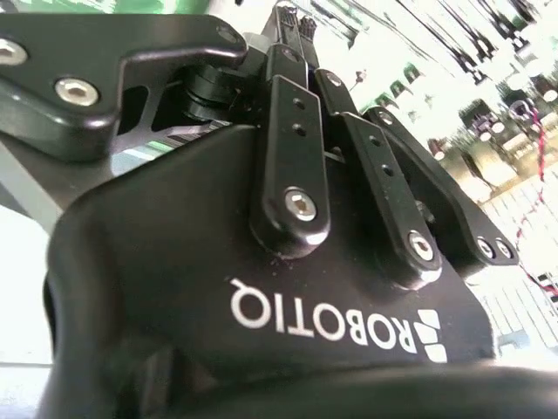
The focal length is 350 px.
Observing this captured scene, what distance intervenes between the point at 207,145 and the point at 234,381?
0.053 meters

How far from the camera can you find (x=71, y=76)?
74mm

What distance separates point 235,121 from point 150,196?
0.220 feet

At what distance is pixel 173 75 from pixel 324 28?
0.083m

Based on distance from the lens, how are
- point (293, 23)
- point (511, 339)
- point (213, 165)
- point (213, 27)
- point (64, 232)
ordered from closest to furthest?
1. point (64, 232)
2. point (213, 165)
3. point (213, 27)
4. point (293, 23)
5. point (511, 339)

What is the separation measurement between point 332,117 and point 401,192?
0.039 metres

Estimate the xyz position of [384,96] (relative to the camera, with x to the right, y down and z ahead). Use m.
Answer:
(0.060, -0.063, 0.193)

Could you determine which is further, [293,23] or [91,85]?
[293,23]

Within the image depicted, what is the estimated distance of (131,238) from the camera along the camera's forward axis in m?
0.061

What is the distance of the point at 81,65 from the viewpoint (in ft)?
0.255

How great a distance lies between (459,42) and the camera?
6.60 inches

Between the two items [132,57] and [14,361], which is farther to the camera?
[14,361]

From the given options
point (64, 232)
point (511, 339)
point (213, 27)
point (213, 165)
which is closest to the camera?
point (64, 232)

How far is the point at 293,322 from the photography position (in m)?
0.064

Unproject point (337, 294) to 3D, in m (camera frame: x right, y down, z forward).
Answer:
(0.013, 0.018, 0.072)

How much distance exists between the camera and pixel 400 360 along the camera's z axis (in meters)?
0.068

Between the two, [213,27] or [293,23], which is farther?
[293,23]

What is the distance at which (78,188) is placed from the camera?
2.90 inches

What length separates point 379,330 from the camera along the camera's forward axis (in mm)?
71

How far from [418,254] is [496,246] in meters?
0.041

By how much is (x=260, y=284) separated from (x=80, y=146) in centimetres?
4.8

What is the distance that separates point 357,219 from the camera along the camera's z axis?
0.091m

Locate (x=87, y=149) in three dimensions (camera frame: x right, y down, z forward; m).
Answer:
(-0.041, -0.013, 0.075)
